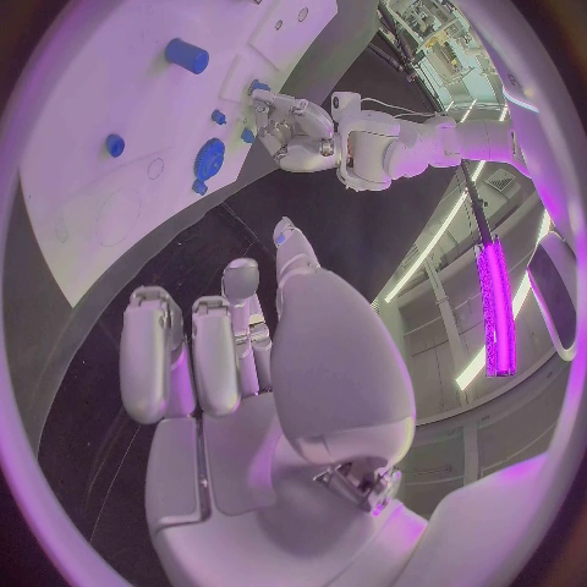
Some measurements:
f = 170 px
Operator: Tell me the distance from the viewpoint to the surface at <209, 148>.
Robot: about 19.3 cm
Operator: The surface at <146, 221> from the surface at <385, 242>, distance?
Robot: about 135.4 cm
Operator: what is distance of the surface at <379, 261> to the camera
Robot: about 117.1 cm
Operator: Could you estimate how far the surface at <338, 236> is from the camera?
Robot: about 109.6 cm
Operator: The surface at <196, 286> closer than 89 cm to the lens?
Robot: yes
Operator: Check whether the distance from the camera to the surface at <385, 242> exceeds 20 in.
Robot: yes
